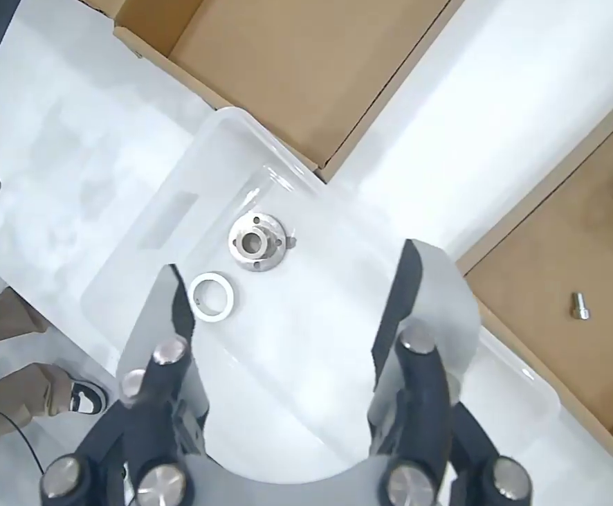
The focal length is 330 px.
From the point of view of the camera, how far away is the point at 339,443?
334 millimetres

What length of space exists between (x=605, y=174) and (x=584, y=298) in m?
0.104

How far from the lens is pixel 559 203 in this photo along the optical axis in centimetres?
27.1

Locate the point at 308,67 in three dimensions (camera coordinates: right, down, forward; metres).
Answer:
(0.001, -0.165, 0.293)

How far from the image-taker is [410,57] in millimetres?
247

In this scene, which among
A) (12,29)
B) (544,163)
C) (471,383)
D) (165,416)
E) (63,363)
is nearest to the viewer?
(165,416)

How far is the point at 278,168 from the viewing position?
306 mm

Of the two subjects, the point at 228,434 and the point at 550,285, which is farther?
the point at 228,434

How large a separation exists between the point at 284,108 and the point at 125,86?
17.0 centimetres

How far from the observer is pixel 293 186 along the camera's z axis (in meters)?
0.314

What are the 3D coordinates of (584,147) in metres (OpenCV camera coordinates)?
(0.204, -0.076, 0.235)

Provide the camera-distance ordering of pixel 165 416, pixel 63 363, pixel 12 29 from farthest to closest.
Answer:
pixel 63 363
pixel 12 29
pixel 165 416

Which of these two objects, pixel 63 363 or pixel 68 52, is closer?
pixel 68 52

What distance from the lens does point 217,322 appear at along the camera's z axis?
34.3 cm

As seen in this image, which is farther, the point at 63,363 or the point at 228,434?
the point at 63,363

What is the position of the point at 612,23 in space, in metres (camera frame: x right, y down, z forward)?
(0.253, -0.188, 0.249)

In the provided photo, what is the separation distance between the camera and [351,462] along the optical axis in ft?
1.093

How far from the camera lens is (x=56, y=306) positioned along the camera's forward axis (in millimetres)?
372

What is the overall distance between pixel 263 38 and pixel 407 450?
1.098ft

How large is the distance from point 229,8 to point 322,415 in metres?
0.402

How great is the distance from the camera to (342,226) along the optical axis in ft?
1.020

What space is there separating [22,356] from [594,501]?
1.468 meters

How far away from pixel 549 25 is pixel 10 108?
55.1cm
